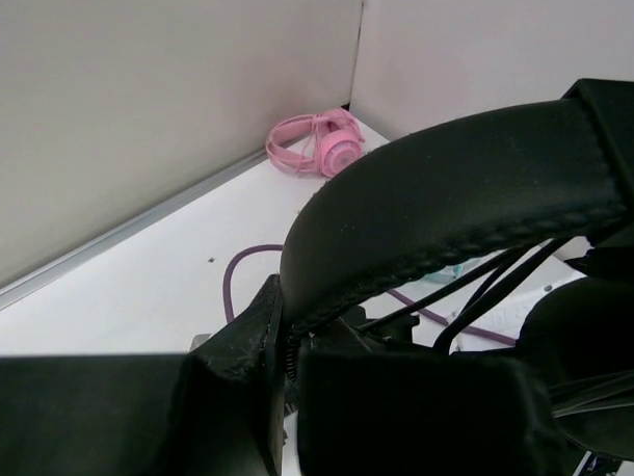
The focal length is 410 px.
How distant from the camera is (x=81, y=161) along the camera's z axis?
66.6cm

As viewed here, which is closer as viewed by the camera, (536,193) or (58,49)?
(536,193)

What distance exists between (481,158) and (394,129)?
38.79 inches

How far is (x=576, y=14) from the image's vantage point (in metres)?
0.596

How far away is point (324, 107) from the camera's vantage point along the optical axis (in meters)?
1.030

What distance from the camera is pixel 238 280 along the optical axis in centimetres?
74.3

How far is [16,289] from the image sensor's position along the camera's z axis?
0.700m

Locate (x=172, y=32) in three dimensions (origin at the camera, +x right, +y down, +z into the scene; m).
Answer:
(-0.226, -0.319, 0.633)

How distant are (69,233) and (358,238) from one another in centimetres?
80.7

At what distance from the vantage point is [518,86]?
71.8cm

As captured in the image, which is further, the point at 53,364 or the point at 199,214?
the point at 199,214

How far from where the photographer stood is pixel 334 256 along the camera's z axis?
83 mm

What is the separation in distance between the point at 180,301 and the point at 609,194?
2.344ft

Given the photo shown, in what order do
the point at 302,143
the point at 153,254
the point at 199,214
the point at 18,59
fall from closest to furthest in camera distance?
the point at 18,59, the point at 153,254, the point at 199,214, the point at 302,143

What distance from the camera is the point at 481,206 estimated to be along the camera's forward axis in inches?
2.64

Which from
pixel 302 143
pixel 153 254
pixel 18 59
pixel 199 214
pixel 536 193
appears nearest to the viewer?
pixel 536 193

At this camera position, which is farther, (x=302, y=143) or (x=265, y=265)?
(x=302, y=143)

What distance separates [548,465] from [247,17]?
31.48 inches

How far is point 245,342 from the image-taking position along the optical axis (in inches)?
3.42

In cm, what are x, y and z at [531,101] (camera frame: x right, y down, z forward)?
(37.6, -23.9, 71.2)

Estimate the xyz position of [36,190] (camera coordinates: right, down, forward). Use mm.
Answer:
(-448, -76, 646)

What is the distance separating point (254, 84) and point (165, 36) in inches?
8.60

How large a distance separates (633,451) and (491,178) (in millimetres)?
152
